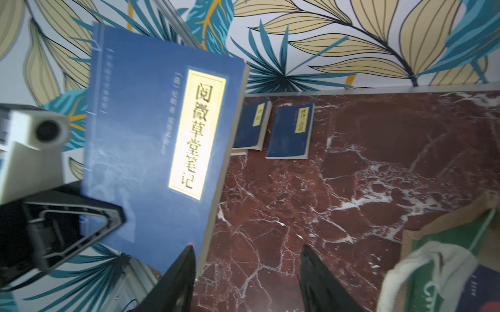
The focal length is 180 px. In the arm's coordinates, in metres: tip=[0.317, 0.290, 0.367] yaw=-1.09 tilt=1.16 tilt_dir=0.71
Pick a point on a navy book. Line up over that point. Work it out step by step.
Navy book: at (160, 140)
Going straight down, the gripper lands at: (330, 283)
Offset right in the picture ≈ -0.066 m
Offset up in the picture ≈ 0.079 m
Picture right, in the arm's axes = (cos(yaw), sin(yaw)) = (cos(-1.09), sin(-1.09)) = (0.462, -0.887)
Picture up, in the arm's axes = (-sin(yaw), cos(yaw)) = (0.887, 0.462)
Move = offset right × picture right + offset up × picture up = -0.066 × (0.462, -0.887) + 0.079 × (0.887, 0.462) = (0.040, 0.095) m
Goal = tip + move = (0.317, 0.290) + (0.040, 0.095) = (0.357, 0.385) m
Distance to move = √(0.040² + 0.095²) = 0.103 m
Lined up before the move (within 0.02 m)? 0.103 ≥ 0.02, so no
